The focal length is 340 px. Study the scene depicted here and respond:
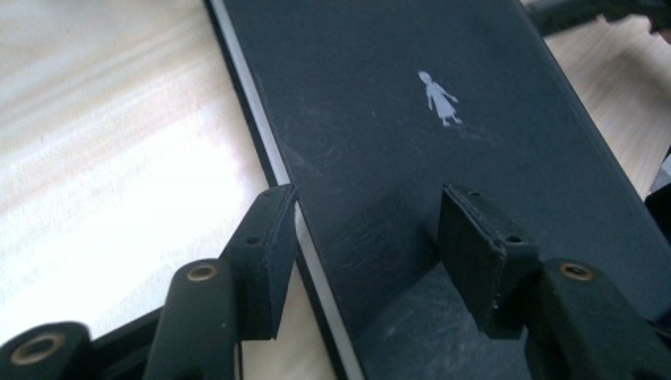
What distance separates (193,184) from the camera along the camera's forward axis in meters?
0.13

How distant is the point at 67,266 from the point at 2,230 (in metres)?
0.02

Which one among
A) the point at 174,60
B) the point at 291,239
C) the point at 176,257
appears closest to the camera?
the point at 291,239

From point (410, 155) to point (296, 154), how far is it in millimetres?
44

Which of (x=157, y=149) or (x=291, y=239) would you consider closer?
(x=291, y=239)

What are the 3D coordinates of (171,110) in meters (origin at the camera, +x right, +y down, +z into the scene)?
(-0.067, -0.033, 0.139)

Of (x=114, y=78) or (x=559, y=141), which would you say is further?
(x=559, y=141)

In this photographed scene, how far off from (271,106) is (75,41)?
84mm

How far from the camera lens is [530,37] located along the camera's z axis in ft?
0.56

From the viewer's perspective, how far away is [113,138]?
0.420 feet

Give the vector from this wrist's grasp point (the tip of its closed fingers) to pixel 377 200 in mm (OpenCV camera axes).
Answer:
(5, -4, 8)

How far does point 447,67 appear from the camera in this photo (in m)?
0.15

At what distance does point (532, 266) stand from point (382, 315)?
4.7 cm

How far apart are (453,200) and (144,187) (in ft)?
0.35

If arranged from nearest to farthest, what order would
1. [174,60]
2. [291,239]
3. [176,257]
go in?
[291,239] → [176,257] → [174,60]

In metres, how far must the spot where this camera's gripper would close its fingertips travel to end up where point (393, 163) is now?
0.03

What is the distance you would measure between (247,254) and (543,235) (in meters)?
0.13

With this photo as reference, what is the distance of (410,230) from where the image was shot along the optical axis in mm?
119

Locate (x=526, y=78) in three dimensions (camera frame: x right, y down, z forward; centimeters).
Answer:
(8.8, -5.2, 15.8)

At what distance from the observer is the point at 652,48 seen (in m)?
0.28

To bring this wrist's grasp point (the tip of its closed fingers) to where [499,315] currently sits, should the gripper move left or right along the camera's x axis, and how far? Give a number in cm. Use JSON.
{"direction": "right", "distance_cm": 2.5}

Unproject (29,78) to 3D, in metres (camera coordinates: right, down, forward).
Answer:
(-0.113, -0.041, 0.126)

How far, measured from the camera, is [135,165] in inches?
5.02

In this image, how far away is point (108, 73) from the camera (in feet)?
0.44

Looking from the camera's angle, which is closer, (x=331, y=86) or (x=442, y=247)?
(x=442, y=247)

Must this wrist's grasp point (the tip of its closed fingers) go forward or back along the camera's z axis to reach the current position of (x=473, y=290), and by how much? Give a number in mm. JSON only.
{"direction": "back", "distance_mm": 32}

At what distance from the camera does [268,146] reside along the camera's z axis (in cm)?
12.6
